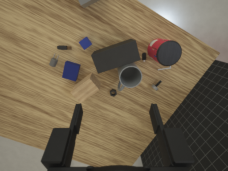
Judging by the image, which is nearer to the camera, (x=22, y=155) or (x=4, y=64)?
(x=4, y=64)

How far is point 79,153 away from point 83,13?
61.5cm

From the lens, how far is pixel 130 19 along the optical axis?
0.454 metres

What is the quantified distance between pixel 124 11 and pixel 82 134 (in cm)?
53.1

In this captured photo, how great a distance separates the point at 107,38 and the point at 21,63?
32.7 cm

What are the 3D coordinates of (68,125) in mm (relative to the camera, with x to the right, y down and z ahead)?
(-204, 178, 605)

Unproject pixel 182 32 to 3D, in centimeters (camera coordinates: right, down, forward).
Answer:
(23.9, -18.5, 47.5)

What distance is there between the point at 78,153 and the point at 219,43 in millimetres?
1554

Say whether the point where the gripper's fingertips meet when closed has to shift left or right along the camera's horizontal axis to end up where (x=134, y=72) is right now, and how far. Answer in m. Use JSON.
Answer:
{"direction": "right", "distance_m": 0.075}

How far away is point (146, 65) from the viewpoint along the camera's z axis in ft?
1.689

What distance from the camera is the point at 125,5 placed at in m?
0.439

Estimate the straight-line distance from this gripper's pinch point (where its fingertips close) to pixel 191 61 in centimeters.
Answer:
48.6

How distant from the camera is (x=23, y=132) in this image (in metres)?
0.612

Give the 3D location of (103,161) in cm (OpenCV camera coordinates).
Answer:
(-5.3, 38.5, 69.3)

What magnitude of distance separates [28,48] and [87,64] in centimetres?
21.2

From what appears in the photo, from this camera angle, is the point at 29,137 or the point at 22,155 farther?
the point at 22,155

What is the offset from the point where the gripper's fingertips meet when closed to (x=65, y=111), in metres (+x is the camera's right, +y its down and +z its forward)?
(-0.208, 0.087, 0.436)

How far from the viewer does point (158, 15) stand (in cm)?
45.3

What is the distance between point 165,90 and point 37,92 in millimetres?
514

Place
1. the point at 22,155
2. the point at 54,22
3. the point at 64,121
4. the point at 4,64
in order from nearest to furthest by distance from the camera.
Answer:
the point at 54,22 < the point at 4,64 < the point at 64,121 < the point at 22,155

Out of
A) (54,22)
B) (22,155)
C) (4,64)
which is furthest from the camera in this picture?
(22,155)

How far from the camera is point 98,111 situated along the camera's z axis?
1.914 ft

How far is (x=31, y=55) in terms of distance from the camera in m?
0.489

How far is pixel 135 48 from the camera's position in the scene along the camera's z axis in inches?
15.75

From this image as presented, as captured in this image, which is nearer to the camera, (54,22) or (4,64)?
(54,22)

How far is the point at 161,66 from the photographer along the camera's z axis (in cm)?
51.8

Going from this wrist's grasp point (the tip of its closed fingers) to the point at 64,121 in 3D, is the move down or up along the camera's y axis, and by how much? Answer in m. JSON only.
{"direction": "down", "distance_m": 0.135}
